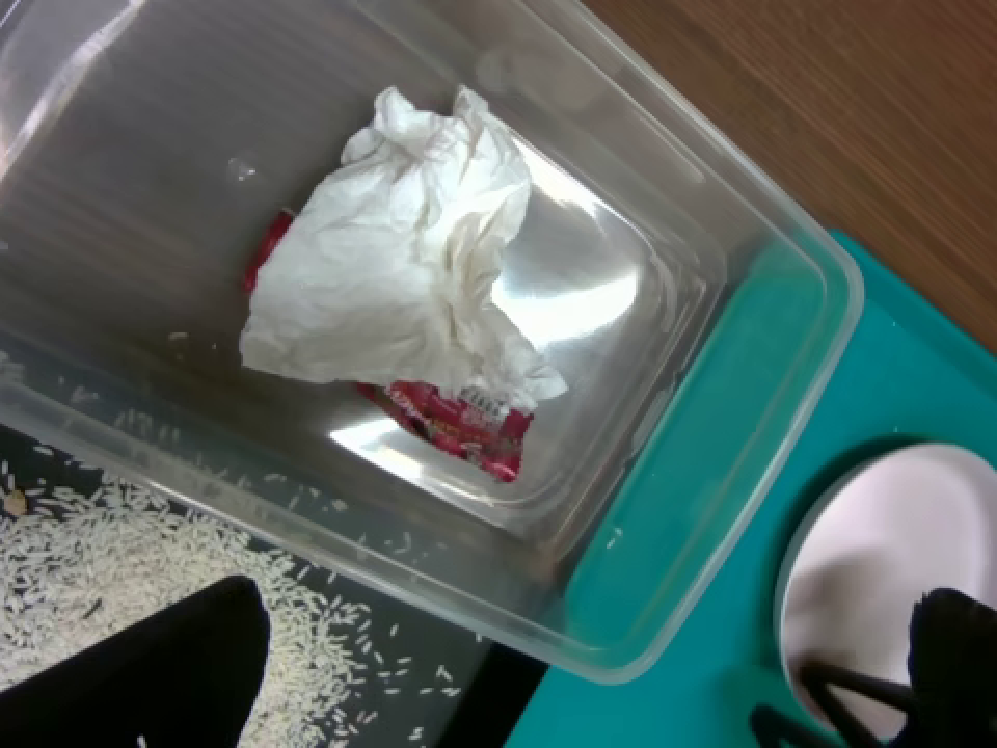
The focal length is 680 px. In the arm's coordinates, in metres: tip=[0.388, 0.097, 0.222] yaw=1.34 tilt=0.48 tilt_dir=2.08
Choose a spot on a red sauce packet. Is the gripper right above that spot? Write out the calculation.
Red sauce packet: pixel (468, 424)
Spot straight below the gripper: (426, 400)
Error right in the picture ≈ 0.017 m
Error up in the picture ≈ -0.011 m
Picture right, in the arm's axes = (cos(yaw), sin(yaw)) = (cos(1.34), sin(1.34)) = (0.229, 0.973)
Picture up, in the arm's axes = (-sin(yaw), cos(yaw)) = (-0.973, 0.229)
Move = error right · picture right + error up · picture up = 0.017 · (0.229, 0.973) + (-0.011) · (-0.973, 0.229) = (0.015, 0.014) m
Target = tip + move = (0.388, 0.097) + (0.015, 0.014) = (0.403, 0.111) m
Length of the move = √(0.015² + 0.014²) = 0.021 m
Lined up (within 0.02 m)? 0.021 ≥ 0.02, so no
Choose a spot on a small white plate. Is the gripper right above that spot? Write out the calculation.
Small white plate: pixel (906, 532)
Spot straight below the gripper: (426, 400)
Error right in the picture ≈ 0.297 m
Error up in the picture ≈ -0.109 m
Picture right, in the arm's axes = (cos(yaw), sin(yaw)) = (cos(1.34), sin(1.34)) = (0.229, 0.973)
Picture up, in the arm's axes = (-sin(yaw), cos(yaw)) = (-0.973, 0.229)
Move = error right · picture right + error up · picture up = 0.297 · (0.229, 0.973) + (-0.109) · (-0.973, 0.229) = (0.174, 0.264) m
Target = tip + move = (0.388, 0.097) + (0.174, 0.264) = (0.562, 0.361) m
Length of the move = √(0.174² + 0.264²) = 0.316 m
Lined up (within 0.02 m)? 0.316 ≥ 0.02, so no
